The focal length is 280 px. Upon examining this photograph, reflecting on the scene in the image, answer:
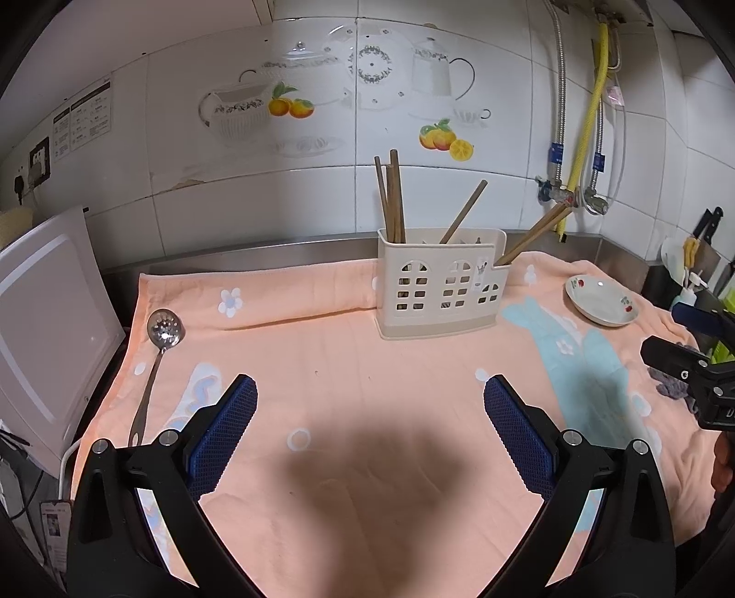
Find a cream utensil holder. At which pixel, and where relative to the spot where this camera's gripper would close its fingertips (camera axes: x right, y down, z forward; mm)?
[441, 286], offset (93, -49, 232)

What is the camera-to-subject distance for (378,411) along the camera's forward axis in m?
0.29

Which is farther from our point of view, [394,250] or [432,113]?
[432,113]

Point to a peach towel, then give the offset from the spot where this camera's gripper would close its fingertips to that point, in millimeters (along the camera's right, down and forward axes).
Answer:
[349, 368], offset (-26, 54, 218)

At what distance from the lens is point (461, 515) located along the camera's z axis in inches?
7.20

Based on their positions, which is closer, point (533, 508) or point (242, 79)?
point (533, 508)

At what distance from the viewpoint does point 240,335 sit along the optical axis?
39.5 centimetres

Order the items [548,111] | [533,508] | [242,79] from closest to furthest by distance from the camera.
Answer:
[533,508], [242,79], [548,111]

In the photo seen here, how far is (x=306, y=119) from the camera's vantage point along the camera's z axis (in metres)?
0.34

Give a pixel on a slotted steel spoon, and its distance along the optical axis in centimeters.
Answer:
(156, 359), 33.0 centimeters

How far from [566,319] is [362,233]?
40.6 centimetres

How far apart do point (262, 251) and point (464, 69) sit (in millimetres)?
439

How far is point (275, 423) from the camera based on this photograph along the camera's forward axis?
269mm

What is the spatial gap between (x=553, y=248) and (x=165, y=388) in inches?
29.28

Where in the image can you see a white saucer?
(601,301)

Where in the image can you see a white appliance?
(41, 312)

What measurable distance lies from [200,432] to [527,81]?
62.4 centimetres

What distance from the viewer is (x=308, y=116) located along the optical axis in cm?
33.6

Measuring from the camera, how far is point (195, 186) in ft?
1.13

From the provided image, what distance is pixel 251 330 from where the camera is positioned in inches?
15.92

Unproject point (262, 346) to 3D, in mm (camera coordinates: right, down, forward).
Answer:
(-153, 69, 375)

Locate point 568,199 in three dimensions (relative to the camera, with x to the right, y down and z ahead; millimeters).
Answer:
(369, -182, 408)
